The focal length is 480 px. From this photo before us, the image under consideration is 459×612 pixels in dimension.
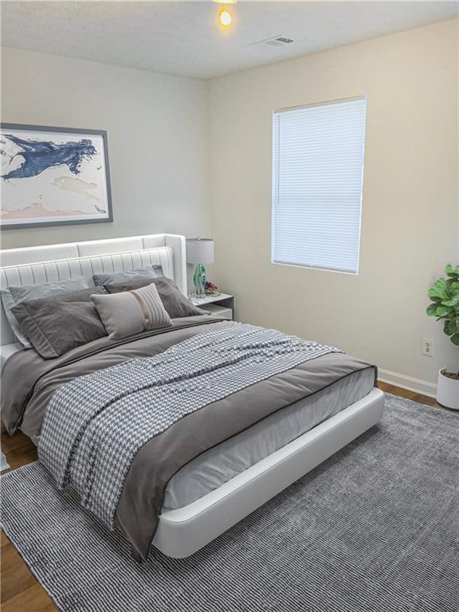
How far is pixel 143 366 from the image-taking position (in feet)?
9.13

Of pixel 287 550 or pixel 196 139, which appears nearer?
pixel 287 550

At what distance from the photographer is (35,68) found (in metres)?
3.56

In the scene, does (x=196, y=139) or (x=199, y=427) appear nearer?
(x=199, y=427)

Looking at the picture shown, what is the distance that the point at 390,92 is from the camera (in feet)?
11.4

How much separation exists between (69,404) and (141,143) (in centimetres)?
271

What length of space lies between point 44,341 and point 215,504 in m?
1.63

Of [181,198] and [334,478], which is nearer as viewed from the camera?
[334,478]

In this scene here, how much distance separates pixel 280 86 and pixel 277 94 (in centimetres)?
7

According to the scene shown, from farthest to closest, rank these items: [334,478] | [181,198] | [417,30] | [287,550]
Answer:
[181,198] → [417,30] → [334,478] → [287,550]

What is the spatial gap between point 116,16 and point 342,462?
116 inches

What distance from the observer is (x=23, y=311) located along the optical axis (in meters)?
3.19

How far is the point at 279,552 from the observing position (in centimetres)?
212

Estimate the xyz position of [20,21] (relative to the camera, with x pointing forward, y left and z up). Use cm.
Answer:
(290, 127, 173)

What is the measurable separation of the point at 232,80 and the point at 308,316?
92.2 inches

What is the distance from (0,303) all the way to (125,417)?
1.64 meters

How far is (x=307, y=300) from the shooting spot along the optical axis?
4383mm

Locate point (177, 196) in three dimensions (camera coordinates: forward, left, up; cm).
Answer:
(471, 51, 108)

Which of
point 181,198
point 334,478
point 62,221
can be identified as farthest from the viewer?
point 181,198

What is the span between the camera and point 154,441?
6.88ft

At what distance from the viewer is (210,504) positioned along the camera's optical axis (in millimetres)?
2031

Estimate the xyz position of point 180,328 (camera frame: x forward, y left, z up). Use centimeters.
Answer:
(348, 36, -17)

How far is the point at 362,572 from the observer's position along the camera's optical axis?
2.01m
